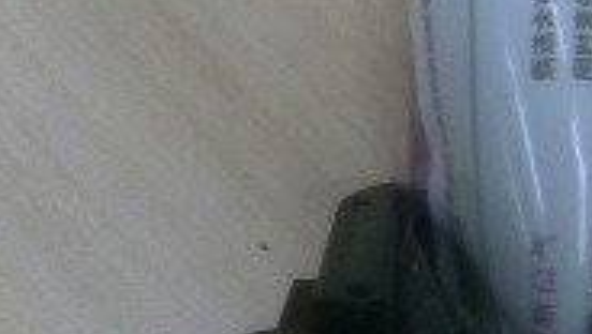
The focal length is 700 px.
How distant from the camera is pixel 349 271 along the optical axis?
76mm

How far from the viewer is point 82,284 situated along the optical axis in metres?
0.125

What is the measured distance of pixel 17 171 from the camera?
124mm

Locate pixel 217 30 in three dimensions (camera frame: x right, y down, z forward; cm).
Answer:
(-1.2, -2.1, 11.4)

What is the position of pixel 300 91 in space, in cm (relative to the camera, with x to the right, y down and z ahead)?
(0.1, -1.2, 11.3)

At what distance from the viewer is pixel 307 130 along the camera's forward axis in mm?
113

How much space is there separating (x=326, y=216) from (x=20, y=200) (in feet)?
0.168

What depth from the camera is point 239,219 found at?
118mm

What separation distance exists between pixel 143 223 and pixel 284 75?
34 mm

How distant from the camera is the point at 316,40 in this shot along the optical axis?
0.111 meters

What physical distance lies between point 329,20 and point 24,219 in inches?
2.41

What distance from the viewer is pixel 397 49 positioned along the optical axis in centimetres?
10.8

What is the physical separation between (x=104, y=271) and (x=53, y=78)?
0.033 m

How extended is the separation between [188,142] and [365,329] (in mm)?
57

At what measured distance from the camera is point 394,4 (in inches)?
4.24

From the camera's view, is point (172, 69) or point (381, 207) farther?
point (172, 69)

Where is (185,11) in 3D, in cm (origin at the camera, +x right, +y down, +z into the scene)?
(-1.7, -2.4, 11.4)

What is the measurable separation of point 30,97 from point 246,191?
0.124 feet

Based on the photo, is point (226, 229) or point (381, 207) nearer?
point (381, 207)

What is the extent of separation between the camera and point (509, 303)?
7.3cm
